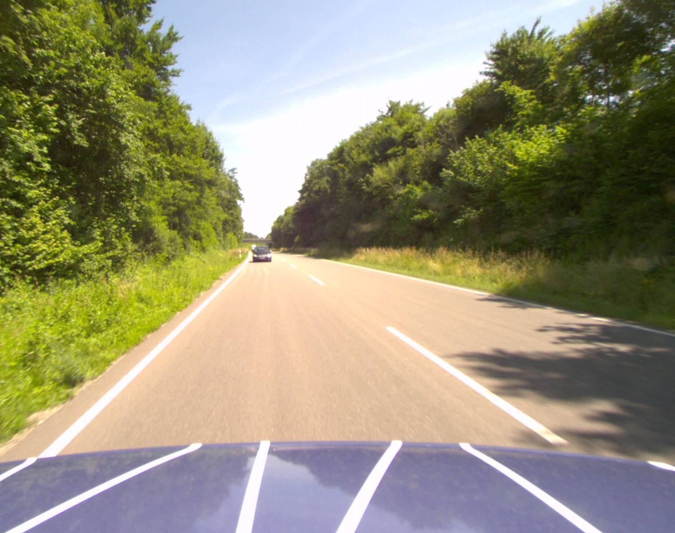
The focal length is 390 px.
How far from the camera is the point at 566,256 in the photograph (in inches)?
641

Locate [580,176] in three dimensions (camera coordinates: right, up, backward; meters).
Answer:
(8.46, 3.30, -15.82)

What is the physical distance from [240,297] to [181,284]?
13.3 ft

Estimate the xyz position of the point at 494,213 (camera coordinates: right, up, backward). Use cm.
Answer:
(805, 287, -2271)

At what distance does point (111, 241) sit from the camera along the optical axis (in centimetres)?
1272

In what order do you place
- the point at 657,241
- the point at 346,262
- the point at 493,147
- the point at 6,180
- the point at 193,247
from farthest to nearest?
the point at 193,247 > the point at 346,262 > the point at 493,147 > the point at 657,241 > the point at 6,180

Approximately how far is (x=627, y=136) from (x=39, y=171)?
18.1 m

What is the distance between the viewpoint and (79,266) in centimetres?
1154

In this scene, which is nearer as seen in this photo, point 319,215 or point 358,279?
point 358,279

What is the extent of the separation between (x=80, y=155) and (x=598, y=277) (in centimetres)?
1626

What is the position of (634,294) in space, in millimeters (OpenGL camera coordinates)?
(5999, -558, -9501)

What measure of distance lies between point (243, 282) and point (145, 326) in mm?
9313

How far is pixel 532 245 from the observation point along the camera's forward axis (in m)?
17.9

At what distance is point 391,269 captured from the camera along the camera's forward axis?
74.7 ft

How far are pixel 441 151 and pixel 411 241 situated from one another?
7.65 metres

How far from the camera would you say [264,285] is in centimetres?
1526

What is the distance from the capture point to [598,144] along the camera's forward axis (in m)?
15.0

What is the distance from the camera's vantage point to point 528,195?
18.7 m

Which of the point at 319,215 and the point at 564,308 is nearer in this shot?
the point at 564,308

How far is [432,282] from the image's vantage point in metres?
16.1

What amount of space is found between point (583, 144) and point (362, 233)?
87.4 feet

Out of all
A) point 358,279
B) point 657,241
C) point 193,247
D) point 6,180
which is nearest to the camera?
point 6,180
